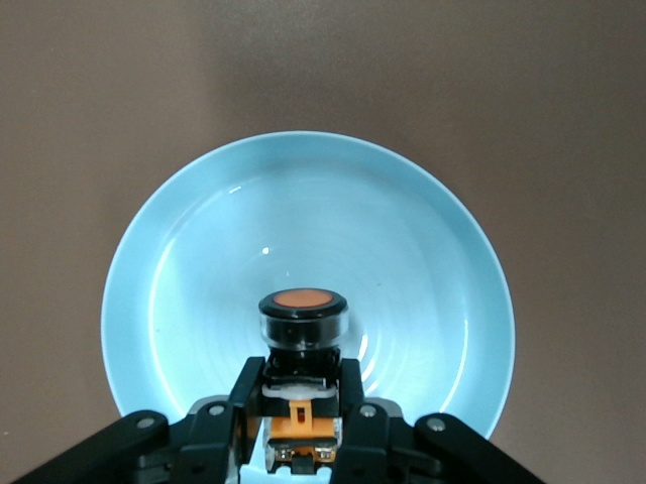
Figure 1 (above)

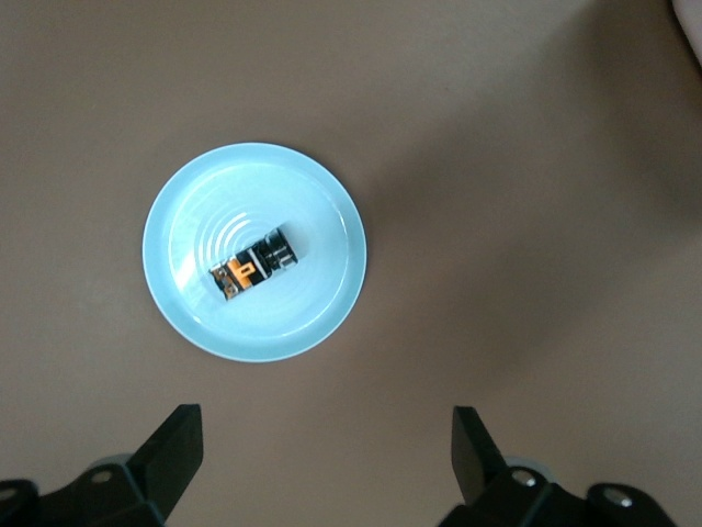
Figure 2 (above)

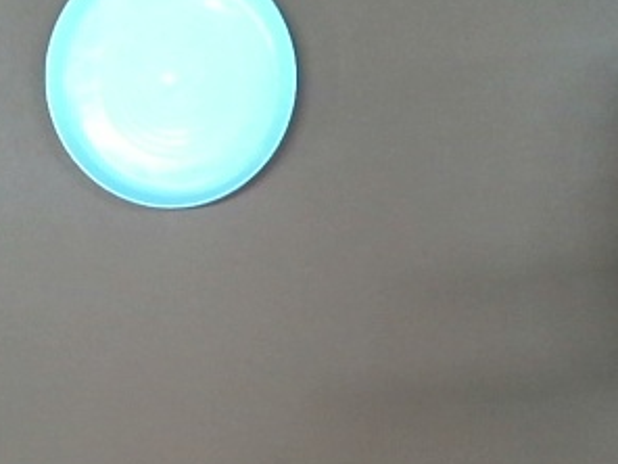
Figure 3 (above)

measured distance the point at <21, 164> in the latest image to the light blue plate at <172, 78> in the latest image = 134 mm
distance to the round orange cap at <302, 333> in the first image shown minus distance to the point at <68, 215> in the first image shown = -63 mm
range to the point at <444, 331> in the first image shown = 180 mm
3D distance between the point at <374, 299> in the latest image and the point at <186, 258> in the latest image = 149 mm
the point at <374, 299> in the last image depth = 633 mm
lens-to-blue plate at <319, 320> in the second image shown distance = 381 mm
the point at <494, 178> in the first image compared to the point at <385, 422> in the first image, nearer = the point at <385, 422> in the first image
